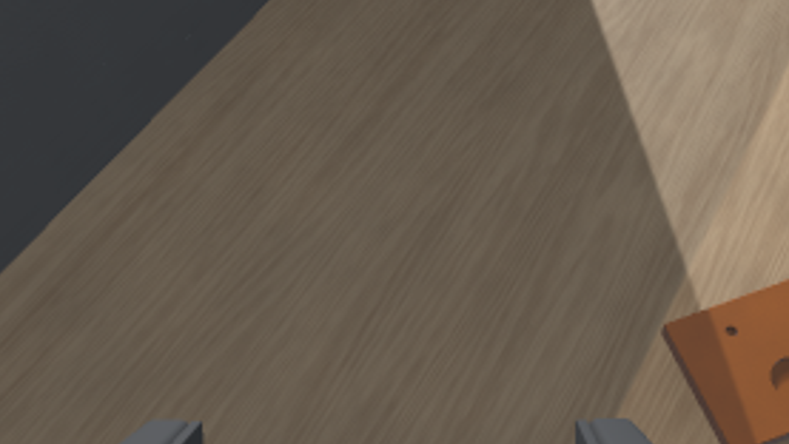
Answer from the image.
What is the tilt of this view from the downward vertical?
33°
